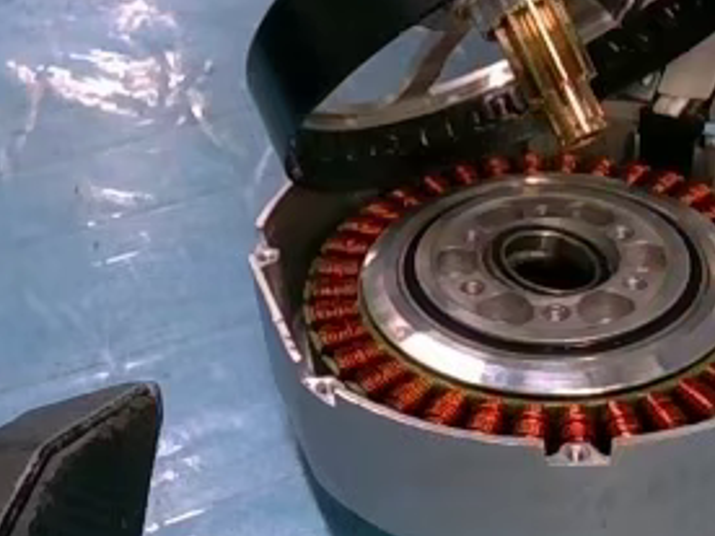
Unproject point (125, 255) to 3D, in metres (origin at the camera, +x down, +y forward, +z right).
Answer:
(-0.003, 0.230, -0.051)

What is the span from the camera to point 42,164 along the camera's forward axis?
26.1 cm

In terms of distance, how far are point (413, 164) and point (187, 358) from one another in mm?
60

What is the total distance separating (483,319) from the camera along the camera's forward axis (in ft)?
0.502

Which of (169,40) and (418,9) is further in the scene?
(169,40)

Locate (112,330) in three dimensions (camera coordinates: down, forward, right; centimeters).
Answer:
(1.3, 21.1, -5.0)

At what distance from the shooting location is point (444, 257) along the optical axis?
0.165 m

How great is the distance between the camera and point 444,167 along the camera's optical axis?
186 millimetres

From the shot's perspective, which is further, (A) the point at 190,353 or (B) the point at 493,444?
(A) the point at 190,353

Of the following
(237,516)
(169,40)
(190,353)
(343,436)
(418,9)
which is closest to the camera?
(418,9)

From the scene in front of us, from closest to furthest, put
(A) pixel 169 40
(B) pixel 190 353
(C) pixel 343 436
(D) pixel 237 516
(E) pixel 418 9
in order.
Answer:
(E) pixel 418 9, (C) pixel 343 436, (D) pixel 237 516, (B) pixel 190 353, (A) pixel 169 40

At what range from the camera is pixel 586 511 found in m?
0.130

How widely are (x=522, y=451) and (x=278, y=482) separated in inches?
2.51

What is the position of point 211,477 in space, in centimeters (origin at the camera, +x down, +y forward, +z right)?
(3.7, 18.0, -2.6)

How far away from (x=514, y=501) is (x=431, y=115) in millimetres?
77

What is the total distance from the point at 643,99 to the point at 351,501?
0.092 m

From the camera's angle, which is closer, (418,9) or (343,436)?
(418,9)

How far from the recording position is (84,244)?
234 millimetres

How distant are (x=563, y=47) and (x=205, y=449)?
0.311 ft

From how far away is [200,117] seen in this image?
27.4 cm

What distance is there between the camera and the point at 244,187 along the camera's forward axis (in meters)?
0.248

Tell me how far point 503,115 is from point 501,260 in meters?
0.033

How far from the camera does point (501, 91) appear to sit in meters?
0.183
